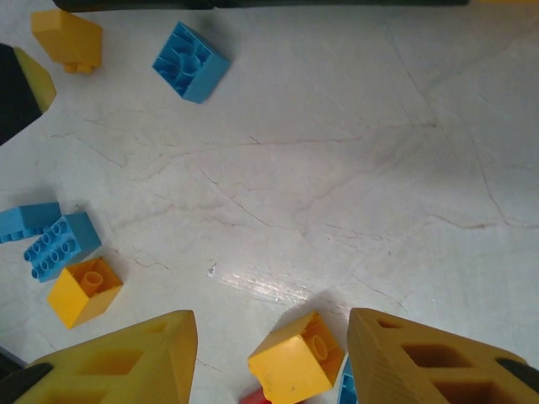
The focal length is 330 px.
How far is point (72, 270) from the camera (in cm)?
24.3
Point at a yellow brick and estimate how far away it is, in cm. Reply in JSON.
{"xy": [296, 358], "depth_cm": 17.2}
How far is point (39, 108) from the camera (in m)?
0.18
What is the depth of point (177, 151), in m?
0.23
